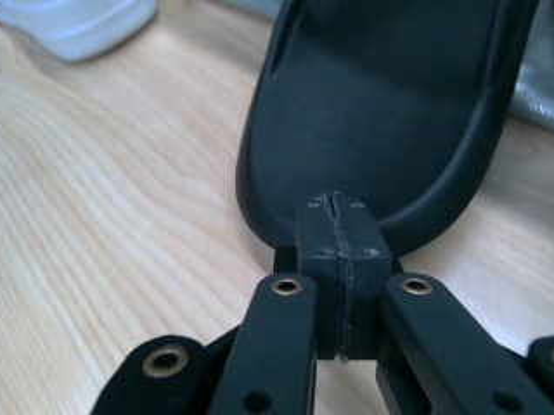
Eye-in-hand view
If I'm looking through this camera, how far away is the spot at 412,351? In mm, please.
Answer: 59
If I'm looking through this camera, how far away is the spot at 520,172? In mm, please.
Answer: 134
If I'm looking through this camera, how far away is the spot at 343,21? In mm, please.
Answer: 151
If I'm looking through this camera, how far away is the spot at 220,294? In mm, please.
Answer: 140
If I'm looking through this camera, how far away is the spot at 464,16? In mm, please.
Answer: 134
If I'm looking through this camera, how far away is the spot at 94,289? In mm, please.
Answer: 157
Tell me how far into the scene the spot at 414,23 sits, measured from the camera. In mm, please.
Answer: 133
